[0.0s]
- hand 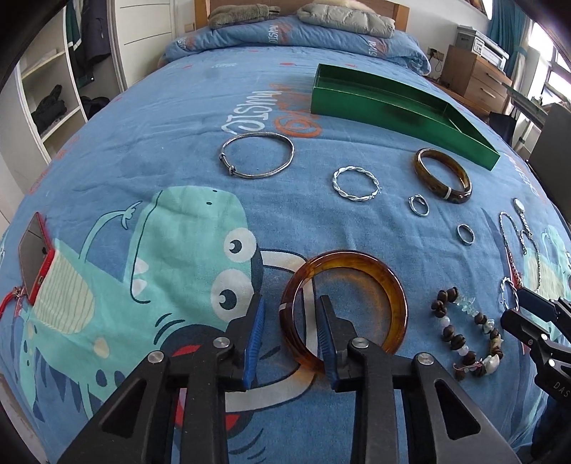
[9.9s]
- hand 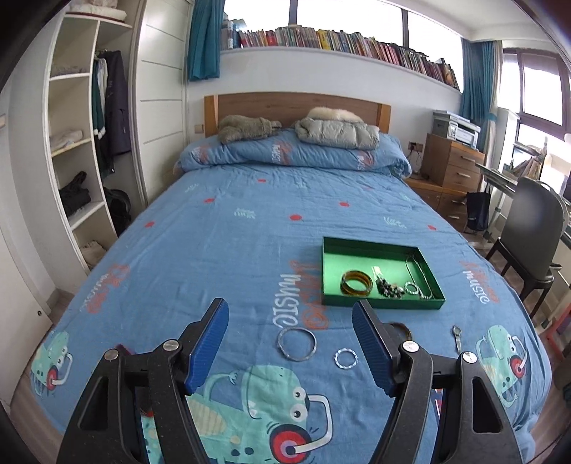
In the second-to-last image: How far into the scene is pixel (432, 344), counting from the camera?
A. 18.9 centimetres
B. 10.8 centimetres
B

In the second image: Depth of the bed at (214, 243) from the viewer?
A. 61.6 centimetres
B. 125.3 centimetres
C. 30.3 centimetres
A

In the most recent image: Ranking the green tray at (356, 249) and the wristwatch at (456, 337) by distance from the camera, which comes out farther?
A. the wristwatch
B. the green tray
B

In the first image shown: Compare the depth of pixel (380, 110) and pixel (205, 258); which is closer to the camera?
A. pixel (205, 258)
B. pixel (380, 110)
A

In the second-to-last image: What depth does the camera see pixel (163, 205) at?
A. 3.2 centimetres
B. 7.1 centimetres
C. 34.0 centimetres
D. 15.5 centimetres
D

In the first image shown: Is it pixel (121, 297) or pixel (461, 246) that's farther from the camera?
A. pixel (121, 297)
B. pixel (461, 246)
B

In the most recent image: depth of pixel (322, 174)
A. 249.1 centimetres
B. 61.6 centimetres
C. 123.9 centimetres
C

